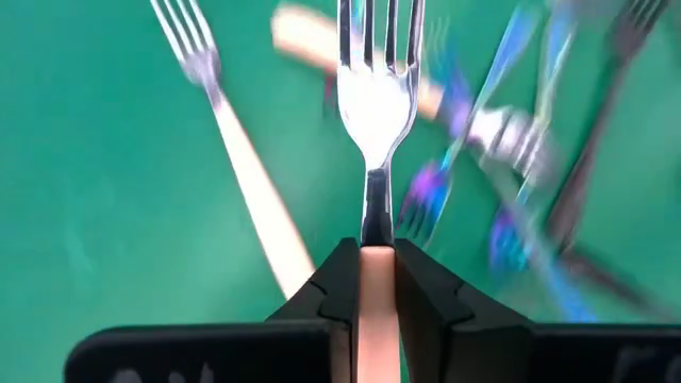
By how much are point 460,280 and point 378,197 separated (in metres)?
0.031

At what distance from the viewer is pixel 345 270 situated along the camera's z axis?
3.19 inches

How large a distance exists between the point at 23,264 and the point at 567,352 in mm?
237

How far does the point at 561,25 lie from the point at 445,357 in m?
0.260

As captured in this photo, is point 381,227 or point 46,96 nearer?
point 381,227

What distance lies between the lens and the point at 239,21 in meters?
0.211

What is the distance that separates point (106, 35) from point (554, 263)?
0.977ft

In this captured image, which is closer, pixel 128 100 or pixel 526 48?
pixel 128 100

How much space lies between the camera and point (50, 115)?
0.623 feet

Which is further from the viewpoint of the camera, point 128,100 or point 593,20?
point 593,20

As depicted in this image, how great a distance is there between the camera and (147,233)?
0.185 metres

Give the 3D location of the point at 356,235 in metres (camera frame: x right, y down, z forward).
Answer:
(0.007, 0.023, 0.196)

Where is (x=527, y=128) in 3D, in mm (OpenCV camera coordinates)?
(116, -42, 217)

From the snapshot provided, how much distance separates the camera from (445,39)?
0.731ft

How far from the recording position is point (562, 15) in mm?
235

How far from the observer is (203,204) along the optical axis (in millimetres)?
191

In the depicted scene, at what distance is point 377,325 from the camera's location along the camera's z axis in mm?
91

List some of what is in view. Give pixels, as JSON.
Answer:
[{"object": "tan-handled fork", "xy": [378, 97]}]
